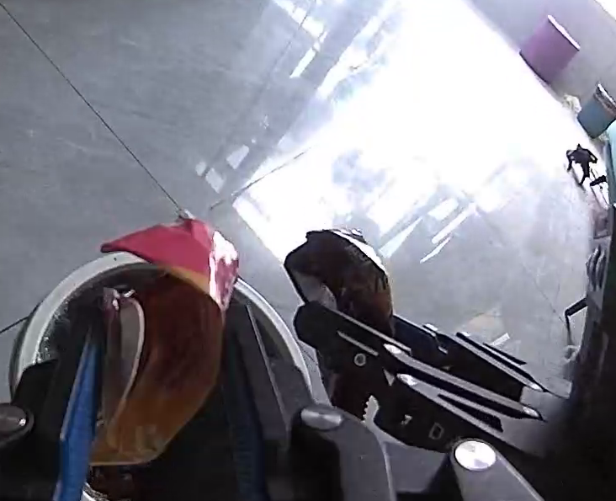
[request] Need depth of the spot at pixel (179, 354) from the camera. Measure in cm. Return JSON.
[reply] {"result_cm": 11.6}
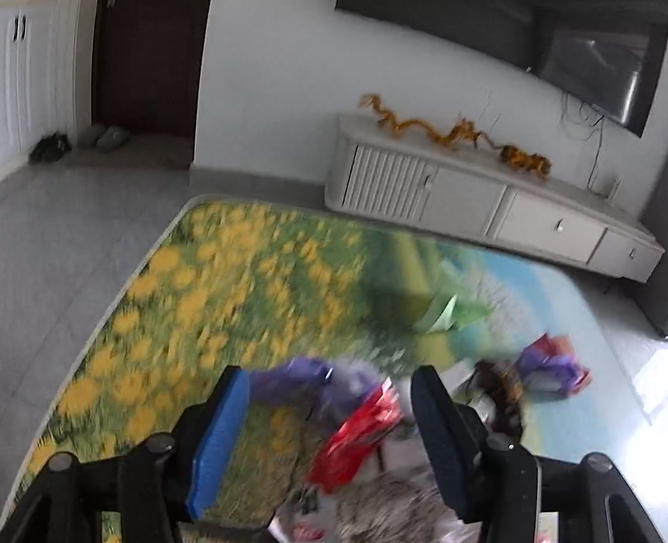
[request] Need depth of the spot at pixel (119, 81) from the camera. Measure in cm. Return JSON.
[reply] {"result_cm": 172.8}
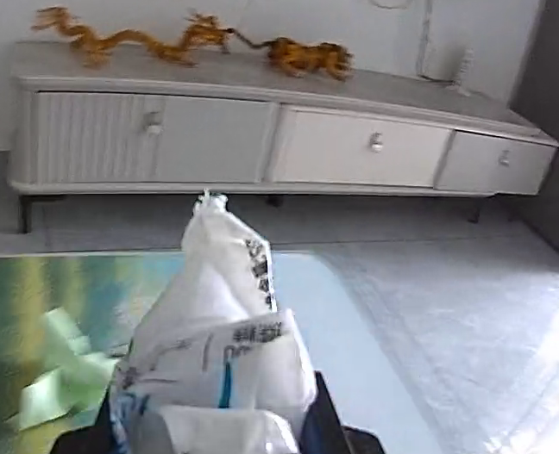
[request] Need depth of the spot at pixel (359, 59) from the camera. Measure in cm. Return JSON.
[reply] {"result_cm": 166.7}
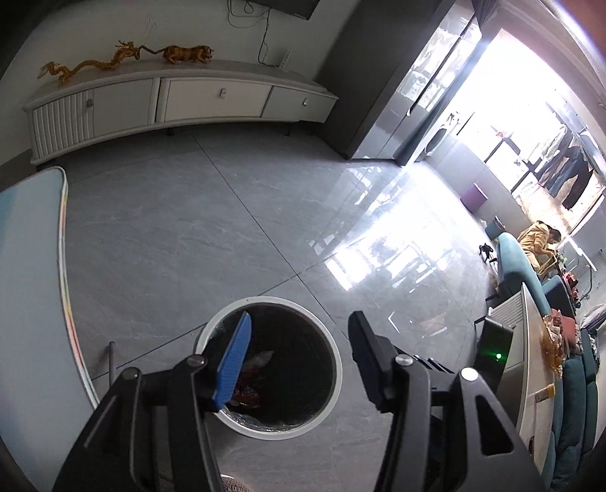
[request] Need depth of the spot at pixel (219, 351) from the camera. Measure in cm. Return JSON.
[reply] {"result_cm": 8.3}
